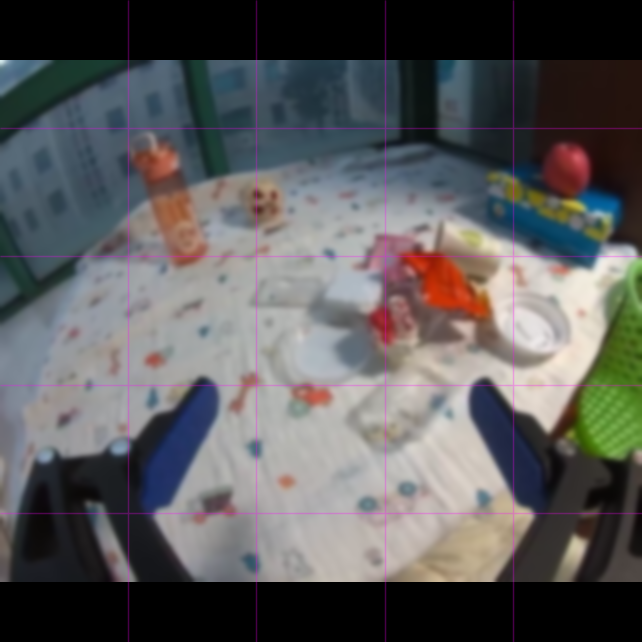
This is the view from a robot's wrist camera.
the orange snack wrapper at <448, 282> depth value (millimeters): 289
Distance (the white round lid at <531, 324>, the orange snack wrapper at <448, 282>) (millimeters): 118
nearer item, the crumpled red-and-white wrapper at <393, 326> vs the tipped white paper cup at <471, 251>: crumpled red-and-white wrapper
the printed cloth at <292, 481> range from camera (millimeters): 235
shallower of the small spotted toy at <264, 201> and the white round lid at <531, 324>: white round lid
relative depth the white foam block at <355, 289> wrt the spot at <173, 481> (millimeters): 271
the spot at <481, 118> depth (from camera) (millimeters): 849
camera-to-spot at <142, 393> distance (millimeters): 321
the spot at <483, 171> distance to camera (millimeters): 640
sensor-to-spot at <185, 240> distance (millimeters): 479
